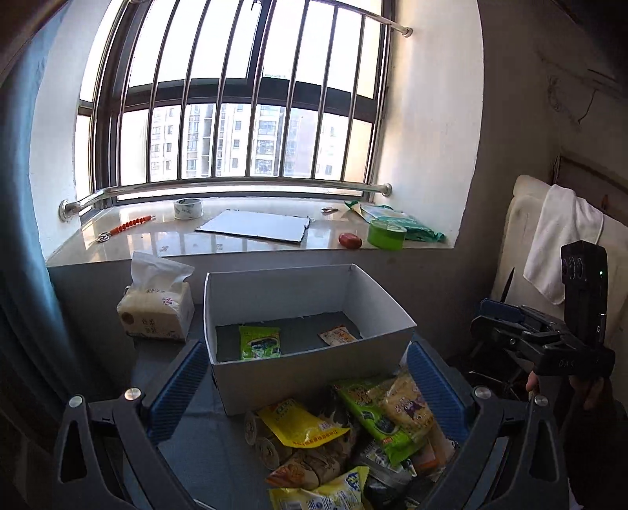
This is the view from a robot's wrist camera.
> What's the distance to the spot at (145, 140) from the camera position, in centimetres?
I'd say 61.6 cm.
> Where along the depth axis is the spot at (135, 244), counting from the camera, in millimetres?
Looks like 455 mm.
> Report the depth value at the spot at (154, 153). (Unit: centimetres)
Around 66.0 cm.
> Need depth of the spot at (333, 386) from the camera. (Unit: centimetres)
Depth: 29.0 cm.
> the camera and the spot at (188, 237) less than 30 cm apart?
no
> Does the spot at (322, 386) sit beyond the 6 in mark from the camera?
yes
